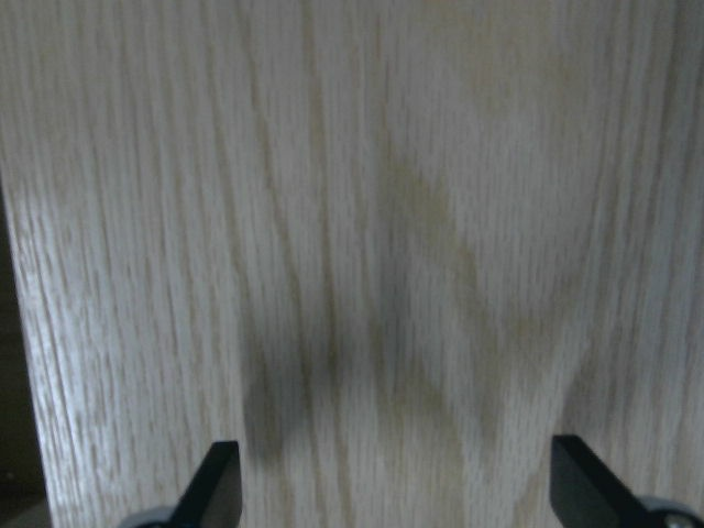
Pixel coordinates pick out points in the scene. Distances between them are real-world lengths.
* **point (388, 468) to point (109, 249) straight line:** 115mm
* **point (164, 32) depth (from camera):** 149mm
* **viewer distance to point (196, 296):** 162mm
